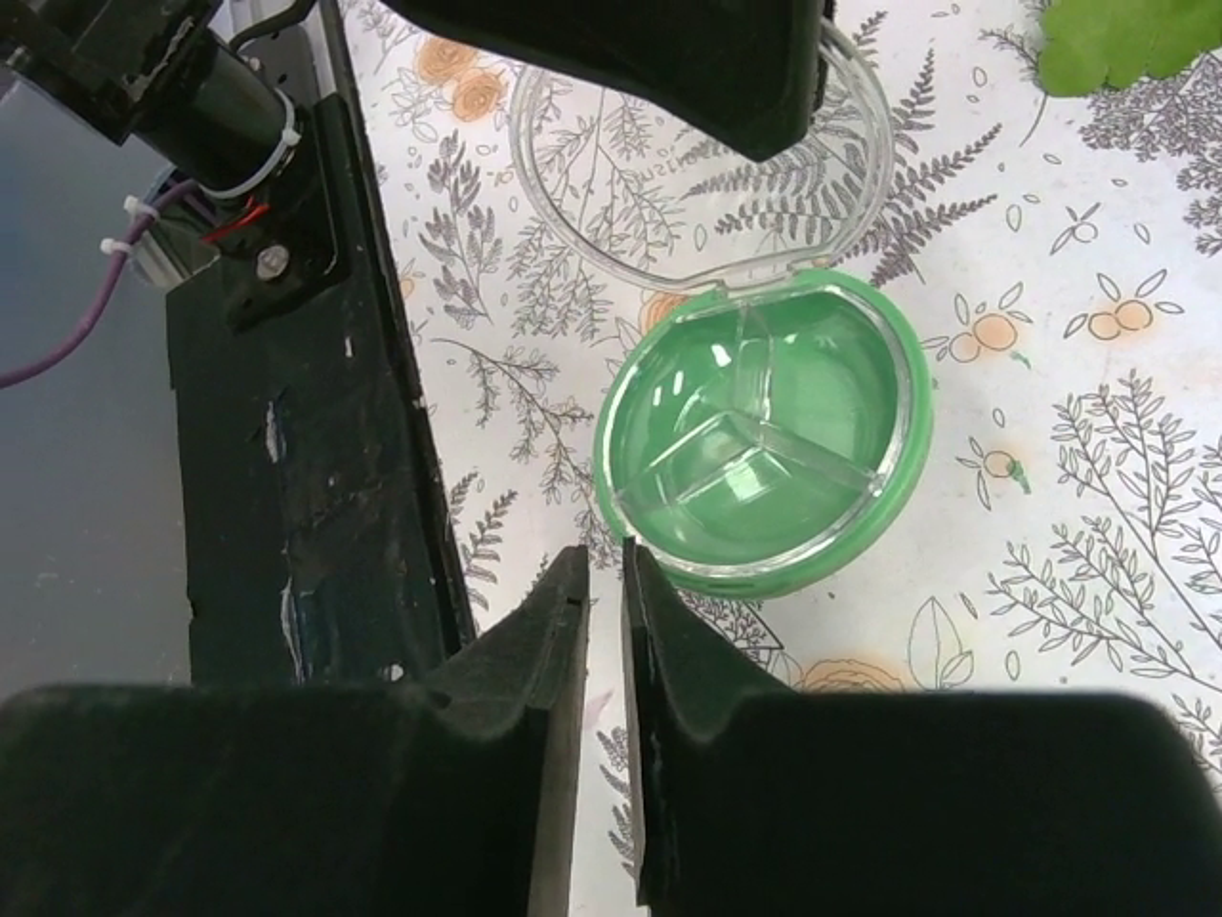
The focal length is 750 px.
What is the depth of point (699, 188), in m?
0.289
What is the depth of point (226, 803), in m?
0.032
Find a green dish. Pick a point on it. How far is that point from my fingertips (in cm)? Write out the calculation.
Where the fingertips would meet: pixel (604, 563), depth ≈ 14.9 cm
Green dish: pixel (766, 421), depth ≈ 16.7 cm
Ahead = object depth - fingertip depth = 16.7 - 14.9 = 1.8 cm
Right of the fingertips ≈ 3.6 cm
Down from the fingertips ≈ -2.9 cm
Straight-line distance = sqrt(ahead^2 + right^2 + down^2) = sqrt(1.8^2 + 3.6^2 + (-2.9)^2) = 5.0 cm
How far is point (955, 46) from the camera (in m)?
0.267
